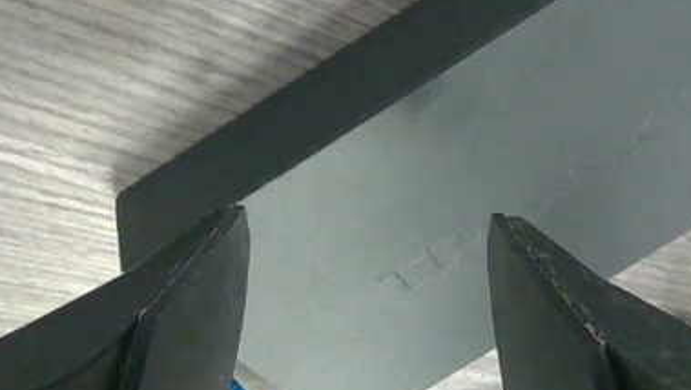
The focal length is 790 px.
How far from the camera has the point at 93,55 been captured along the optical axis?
0.525 feet

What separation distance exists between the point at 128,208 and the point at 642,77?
11.8 centimetres

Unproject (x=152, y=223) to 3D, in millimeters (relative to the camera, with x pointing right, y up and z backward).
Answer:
(-42, -6, -174)

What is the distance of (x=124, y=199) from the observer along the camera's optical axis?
18.3 centimetres

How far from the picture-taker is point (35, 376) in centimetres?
7.4

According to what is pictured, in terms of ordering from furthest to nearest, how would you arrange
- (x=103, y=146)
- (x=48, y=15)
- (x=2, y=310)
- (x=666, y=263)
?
(x=666, y=263) > (x=2, y=310) > (x=103, y=146) > (x=48, y=15)

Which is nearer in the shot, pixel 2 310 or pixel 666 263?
pixel 2 310

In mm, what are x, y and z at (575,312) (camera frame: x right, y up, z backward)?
(27, -14, -92)

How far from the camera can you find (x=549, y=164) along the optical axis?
180 mm

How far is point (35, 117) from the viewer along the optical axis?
16.6 cm

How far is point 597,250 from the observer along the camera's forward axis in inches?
8.08

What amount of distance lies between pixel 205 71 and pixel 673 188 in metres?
0.118

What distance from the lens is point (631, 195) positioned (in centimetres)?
19.3

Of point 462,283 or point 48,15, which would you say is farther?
point 462,283

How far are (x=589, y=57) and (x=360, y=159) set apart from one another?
0.173ft

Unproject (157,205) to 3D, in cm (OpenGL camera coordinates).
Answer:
(-4.1, -0.2, -17.6)

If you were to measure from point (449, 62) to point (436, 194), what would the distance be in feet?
0.113

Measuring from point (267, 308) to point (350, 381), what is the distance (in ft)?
0.135

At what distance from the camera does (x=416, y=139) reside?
165 millimetres

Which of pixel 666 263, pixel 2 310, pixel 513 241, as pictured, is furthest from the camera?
pixel 666 263

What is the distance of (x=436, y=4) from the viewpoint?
0.550 feet

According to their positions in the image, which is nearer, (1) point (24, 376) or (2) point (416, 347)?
(1) point (24, 376)
